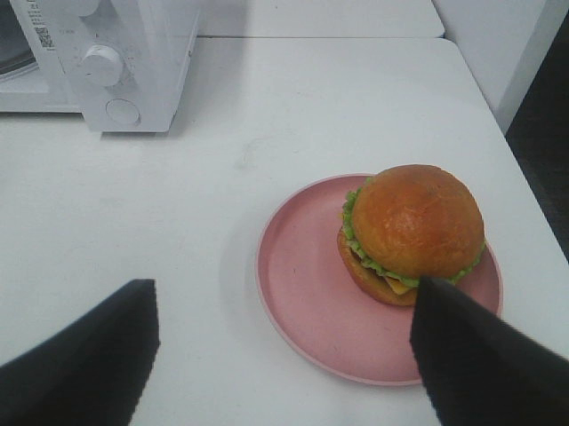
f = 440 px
Measured from the camera, the burger at <413, 231> is 32.9 centimetres away.
The point at <78, 189> lies at roughly 48.2 centimetres from the camera.
Of the two, the point at <170, 343> and the point at <461, 77>, the one nearest the camera is the point at <170, 343>.
The camera depth at the point at <250, 311> is 38.5 centimetres.
From the camera, the point at <541, 132> is more distant than the point at <130, 226> by 123.0 centimetres.
